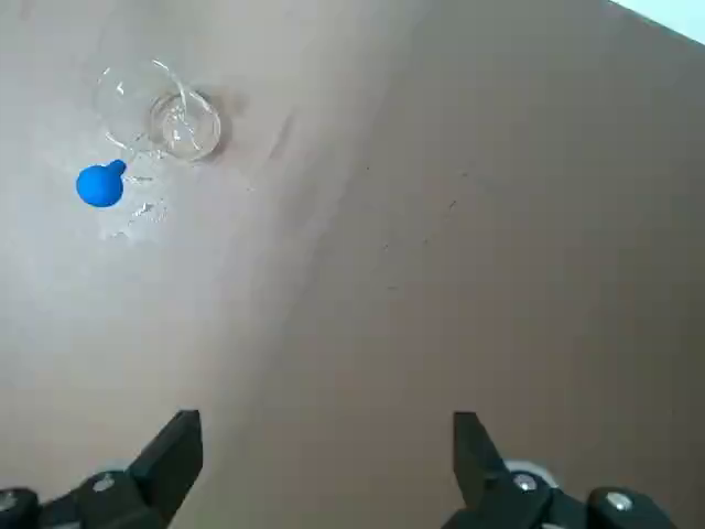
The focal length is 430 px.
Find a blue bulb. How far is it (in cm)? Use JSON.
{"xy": [99, 182], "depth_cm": 34.4}
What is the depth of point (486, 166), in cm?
54.2
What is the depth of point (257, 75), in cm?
52.8
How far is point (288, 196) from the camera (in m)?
0.55
